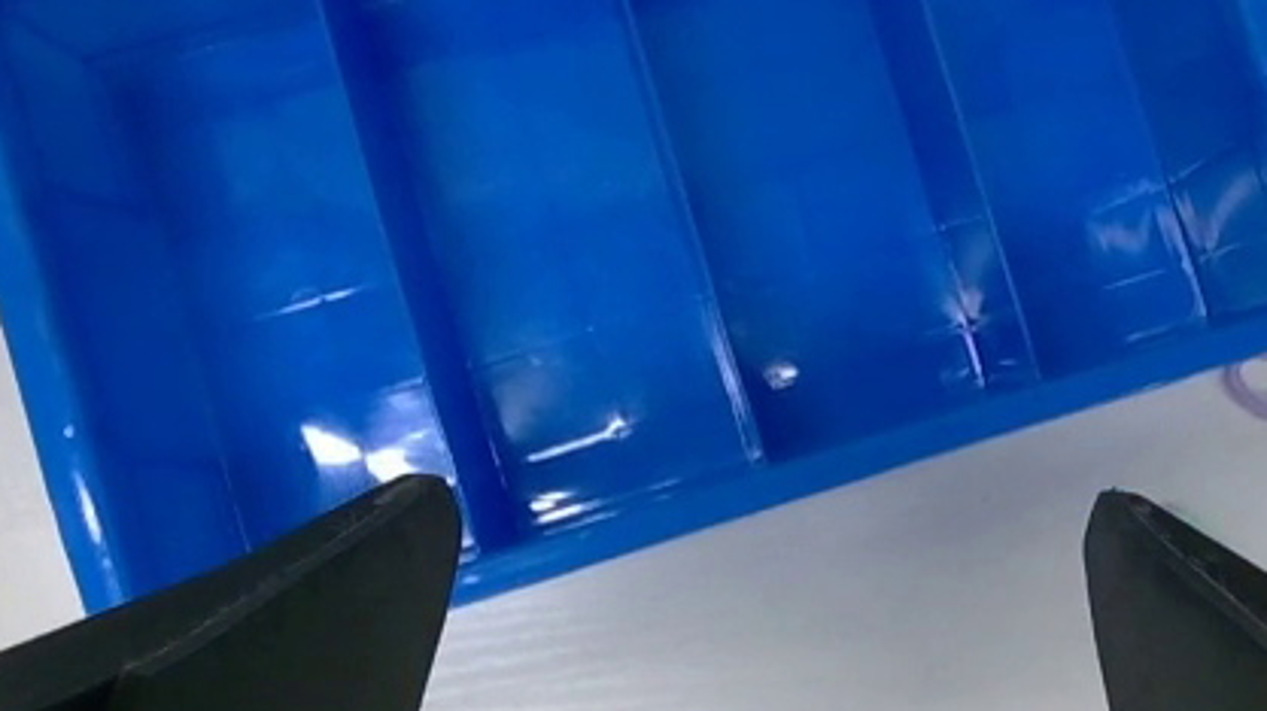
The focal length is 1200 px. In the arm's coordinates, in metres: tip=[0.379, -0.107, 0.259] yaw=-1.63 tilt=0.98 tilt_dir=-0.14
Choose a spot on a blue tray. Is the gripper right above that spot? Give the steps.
Blue tray: at (679, 150)
Where the gripper would land: (716, 497)
Offset right in the image ≈ -0.012 m
Offset up in the image ≈ 0.114 m
Image right, in the arm's axes = (cos(yaw), sin(yaw)) = (cos(-1.63), sin(-1.63)) = (-0.059, -0.998)
Image up, in the arm's axes = (-sin(yaw), cos(yaw)) = (0.998, -0.059)
Move = offset right × image right + offset up × image up = -0.012 × (-0.059, -0.998) + 0.114 × (0.998, -0.059) = (0.114, 0.005) m
New position = tip + move = (0.379, -0.107) + (0.114, 0.005) = (0.493, -0.102) m
Distance to move = √(0.114² + 0.005²) = 0.114 m
Lined up (within 0.02 m)? 0.114 ≥ 0.02, so no
